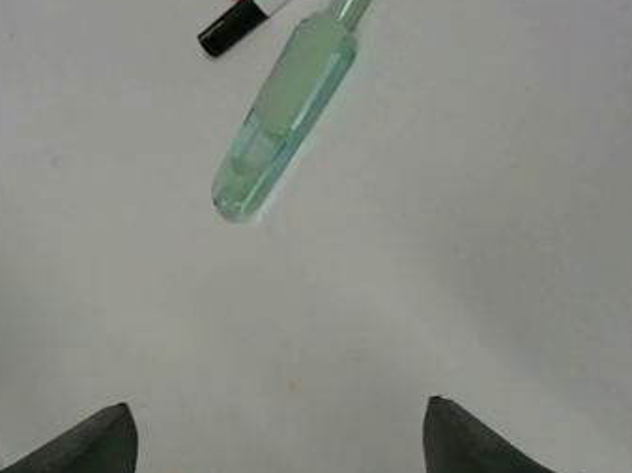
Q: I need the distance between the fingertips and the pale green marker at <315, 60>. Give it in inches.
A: It measures 7.2 in.
